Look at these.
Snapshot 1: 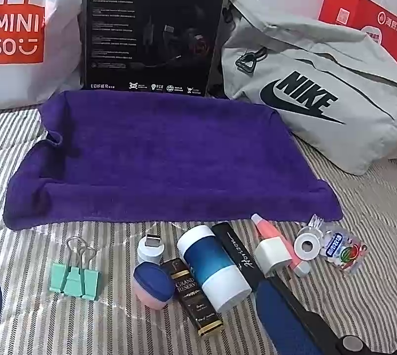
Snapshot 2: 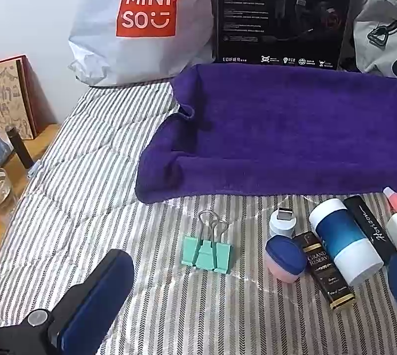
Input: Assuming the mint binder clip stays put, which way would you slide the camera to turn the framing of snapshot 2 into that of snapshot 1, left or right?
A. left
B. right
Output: B.
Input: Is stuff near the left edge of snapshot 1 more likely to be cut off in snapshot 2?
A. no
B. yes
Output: A.
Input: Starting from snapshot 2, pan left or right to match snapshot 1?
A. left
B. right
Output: B.
